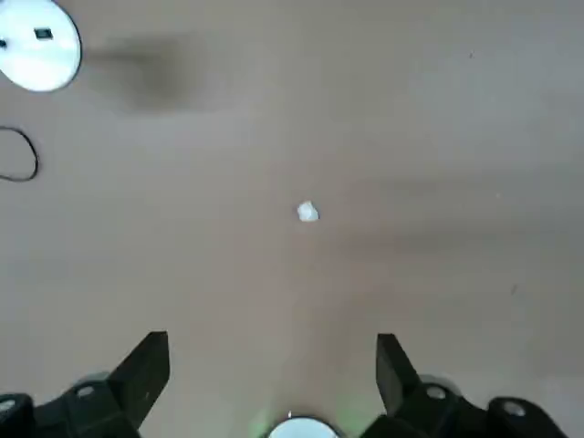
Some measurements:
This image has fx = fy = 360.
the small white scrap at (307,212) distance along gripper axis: 433 millimetres
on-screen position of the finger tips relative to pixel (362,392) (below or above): Above
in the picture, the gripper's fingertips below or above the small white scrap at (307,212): Below
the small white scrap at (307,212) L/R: Right
